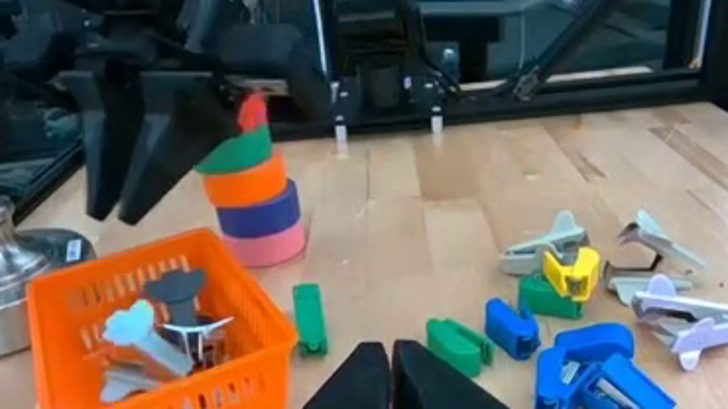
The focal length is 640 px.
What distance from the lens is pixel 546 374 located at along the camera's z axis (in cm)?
30.2

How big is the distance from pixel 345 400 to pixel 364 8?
2.044 ft

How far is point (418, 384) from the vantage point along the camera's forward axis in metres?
0.085

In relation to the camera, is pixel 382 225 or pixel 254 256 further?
pixel 382 225

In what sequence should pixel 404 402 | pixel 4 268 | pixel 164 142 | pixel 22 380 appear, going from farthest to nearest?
pixel 4 268 > pixel 22 380 > pixel 164 142 > pixel 404 402

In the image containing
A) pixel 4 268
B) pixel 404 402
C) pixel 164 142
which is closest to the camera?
pixel 404 402

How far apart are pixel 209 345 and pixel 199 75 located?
5.65 inches

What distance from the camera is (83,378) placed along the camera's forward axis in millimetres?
329

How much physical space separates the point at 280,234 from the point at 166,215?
0.161 m

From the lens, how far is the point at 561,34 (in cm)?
72.4

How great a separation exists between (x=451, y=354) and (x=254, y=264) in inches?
7.04

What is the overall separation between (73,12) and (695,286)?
1.283 ft

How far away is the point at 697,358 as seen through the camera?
1.064 ft

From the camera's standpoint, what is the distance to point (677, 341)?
31.7 centimetres

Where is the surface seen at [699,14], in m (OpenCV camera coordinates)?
(0.354, -0.200, 0.714)

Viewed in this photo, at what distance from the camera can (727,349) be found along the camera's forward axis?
1.091 ft

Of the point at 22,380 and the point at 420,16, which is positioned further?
the point at 420,16

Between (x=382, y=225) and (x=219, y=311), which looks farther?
(x=382, y=225)

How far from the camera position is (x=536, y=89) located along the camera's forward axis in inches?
28.19

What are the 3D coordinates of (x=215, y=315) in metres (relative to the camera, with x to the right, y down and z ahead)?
(-0.091, 0.068, 0.379)

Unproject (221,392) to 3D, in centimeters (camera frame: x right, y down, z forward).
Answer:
(-6.2, 8.1, 26.7)

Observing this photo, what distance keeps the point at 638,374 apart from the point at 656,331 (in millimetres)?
63

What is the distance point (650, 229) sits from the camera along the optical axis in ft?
1.384
